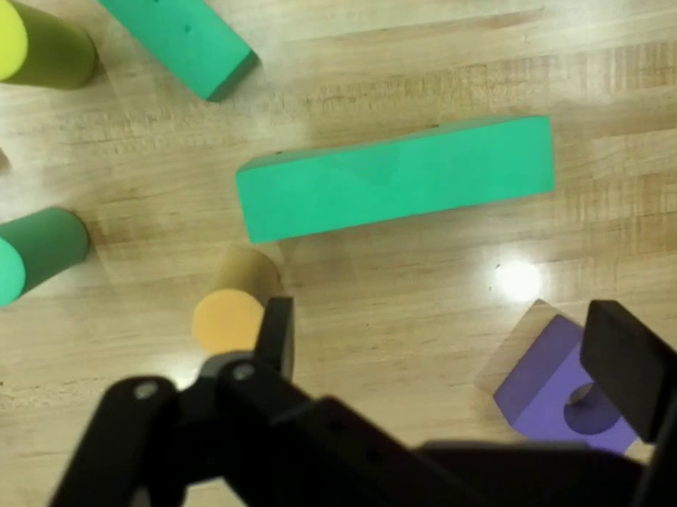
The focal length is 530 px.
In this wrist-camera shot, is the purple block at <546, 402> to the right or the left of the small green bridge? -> Right
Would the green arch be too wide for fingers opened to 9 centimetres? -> No
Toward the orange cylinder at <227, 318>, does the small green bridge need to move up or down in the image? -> Down
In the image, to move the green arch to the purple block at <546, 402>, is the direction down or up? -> Down
